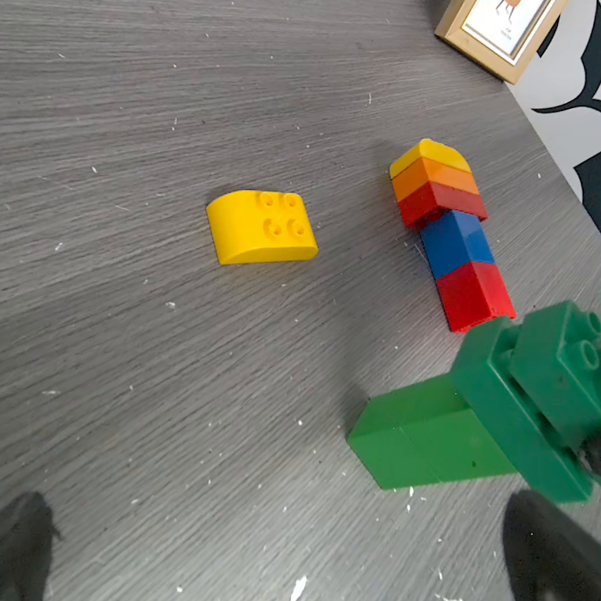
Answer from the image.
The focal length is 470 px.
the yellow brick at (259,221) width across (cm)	3.5
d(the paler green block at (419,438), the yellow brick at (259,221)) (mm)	122
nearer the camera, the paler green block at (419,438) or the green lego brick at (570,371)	green lego brick
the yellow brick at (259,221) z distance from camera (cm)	24.5
